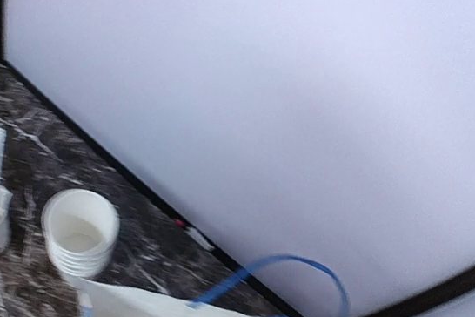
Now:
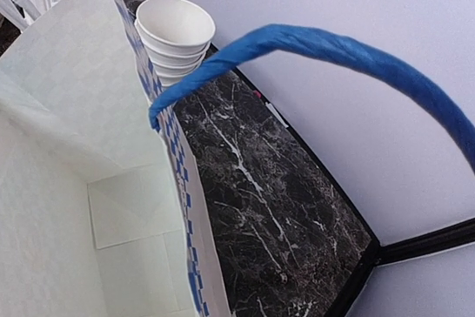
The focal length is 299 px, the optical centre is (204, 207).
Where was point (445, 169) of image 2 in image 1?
[362, 271]
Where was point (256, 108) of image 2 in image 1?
[178, 239]
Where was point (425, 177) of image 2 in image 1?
[345, 278]
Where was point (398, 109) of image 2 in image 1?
[308, 228]
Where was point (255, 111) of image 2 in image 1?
[177, 242]
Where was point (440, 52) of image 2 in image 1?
[343, 176]
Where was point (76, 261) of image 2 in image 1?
out of view
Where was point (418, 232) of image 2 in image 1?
out of view
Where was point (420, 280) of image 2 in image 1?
out of view
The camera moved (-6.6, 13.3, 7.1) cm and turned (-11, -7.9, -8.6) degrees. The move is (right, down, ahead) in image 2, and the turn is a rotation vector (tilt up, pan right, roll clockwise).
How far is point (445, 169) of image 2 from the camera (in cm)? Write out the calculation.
In image 1: (362, 271)
Lens distortion: too large to triangulate
Depth by eye ≈ 37.5 cm
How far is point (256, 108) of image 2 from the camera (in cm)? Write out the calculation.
In image 1: (178, 239)
Lens distortion: too large to triangulate
Depth by eye ≈ 53.1 cm
